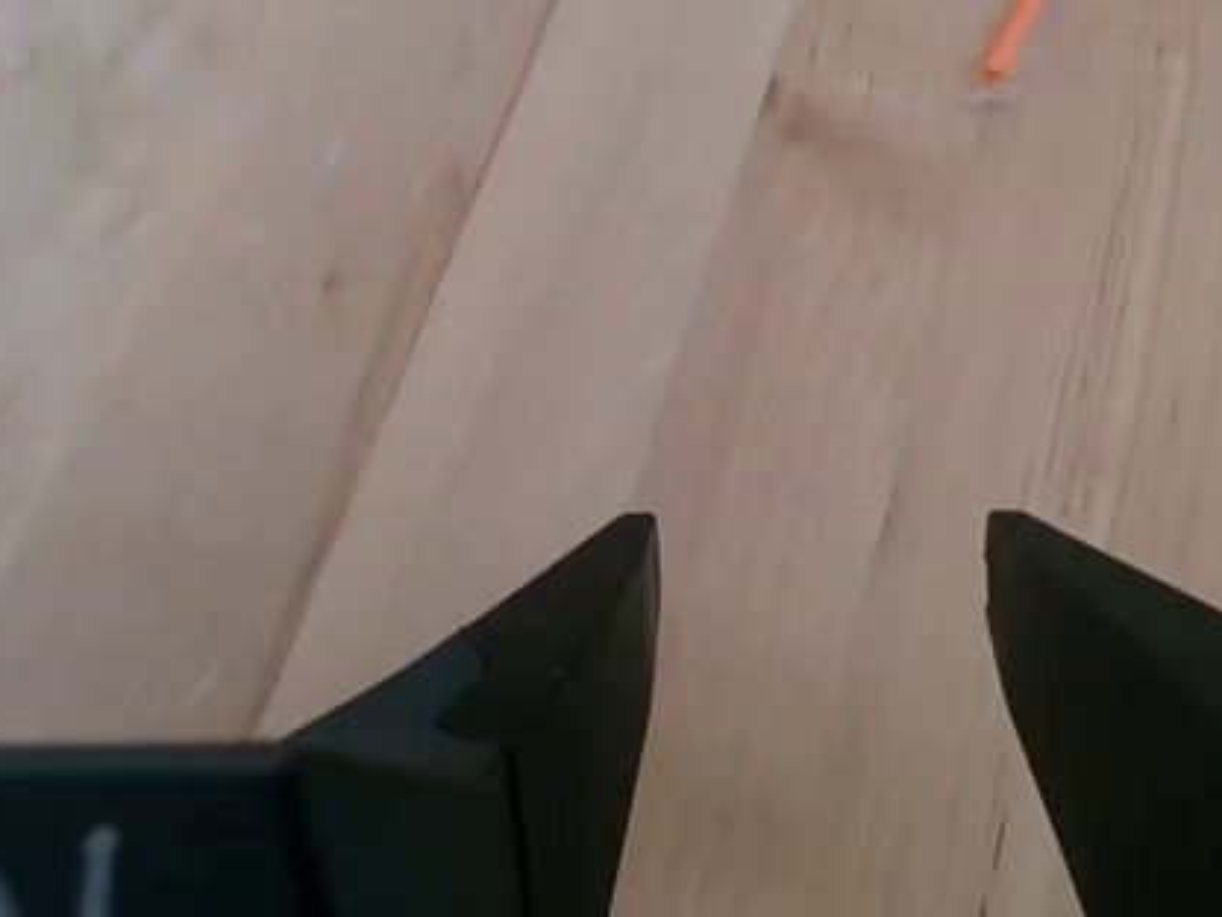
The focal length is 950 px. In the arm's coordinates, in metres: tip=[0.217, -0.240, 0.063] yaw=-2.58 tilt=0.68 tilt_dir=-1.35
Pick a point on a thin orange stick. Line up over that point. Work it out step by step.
Thin orange stick: at (1006, 51)
Spot straight below the gripper: (702, 605)
Error right in the picture ≈ 0.066 m
Error up in the picture ≈ 0.123 m
Picture right, in the arm's axes = (cos(yaw), sin(yaw)) = (cos(-2.58), sin(-2.58)) = (-0.846, -0.533)
Picture up, in the arm's axes = (-sin(yaw), cos(yaw)) = (0.533, -0.846)
Move = error right × picture right + error up × picture up = 0.066 × (-0.846, -0.533) + 0.123 × (0.533, -0.846) = (0.010, -0.139) m
New position = tip + move = (0.217, -0.240) + (0.010, -0.139) = (0.227, -0.379) m
Distance to move = √(0.010² + (-0.139)²) = 0.139 m
Lined up already (within 0.02 m)? 0.139 ≥ 0.02, so no
